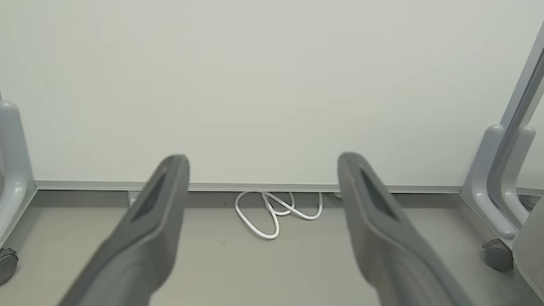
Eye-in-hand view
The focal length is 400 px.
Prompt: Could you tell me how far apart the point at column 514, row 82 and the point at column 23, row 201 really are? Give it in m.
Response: ~0.975 metres

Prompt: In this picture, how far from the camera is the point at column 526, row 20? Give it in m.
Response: ~0.720 metres

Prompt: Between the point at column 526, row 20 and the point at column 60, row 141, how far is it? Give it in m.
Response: ~0.892 metres

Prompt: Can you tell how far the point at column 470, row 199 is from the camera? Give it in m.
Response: ~0.901 metres

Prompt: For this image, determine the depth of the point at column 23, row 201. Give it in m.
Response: ~0.734 metres

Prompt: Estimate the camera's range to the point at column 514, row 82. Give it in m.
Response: ~0.789 metres

